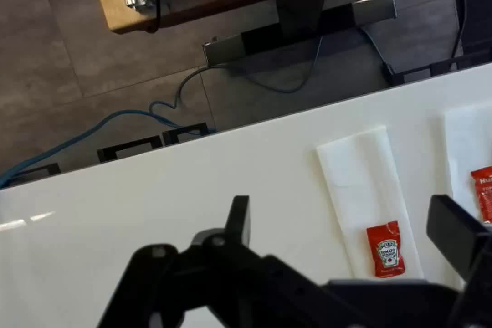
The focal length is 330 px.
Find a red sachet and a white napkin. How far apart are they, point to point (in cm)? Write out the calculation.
Red sachet: at (383, 237), depth: about 40.4 cm
White napkin: at (357, 163), depth: about 39.2 cm
Difference in the image plane: about 9.6 cm
Depth difference = 40.4 - 39.2 = 1.2 cm
Straight-line distance = sqrt(difference in the image plane^2 + depth difference^2) = sqrt(9.6^2 + 1.2^2) = 9.7 cm
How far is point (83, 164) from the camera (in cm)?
124.8
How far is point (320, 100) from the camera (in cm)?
115.0
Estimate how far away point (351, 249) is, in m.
0.414
